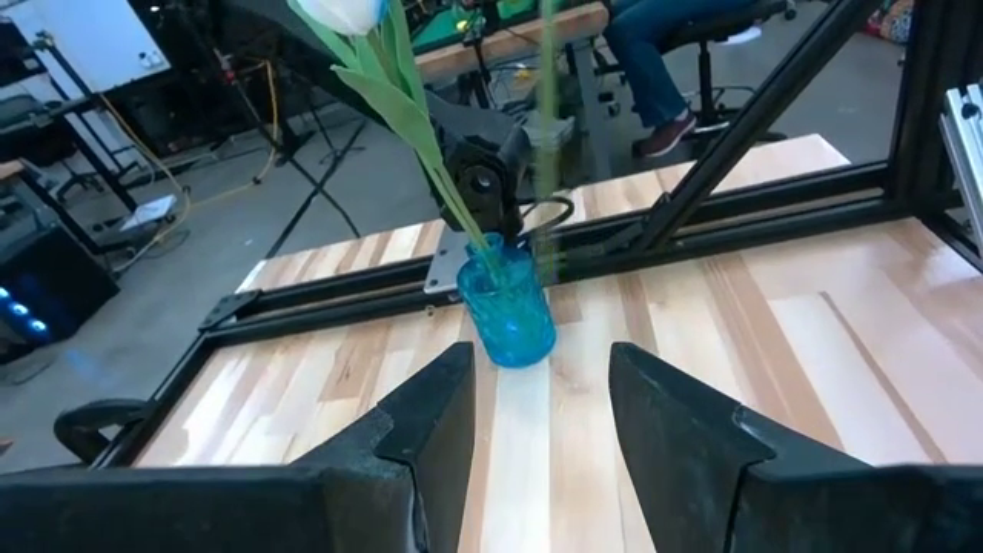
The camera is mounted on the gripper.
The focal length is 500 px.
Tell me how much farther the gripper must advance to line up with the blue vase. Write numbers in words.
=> Twenty-seven centimetres
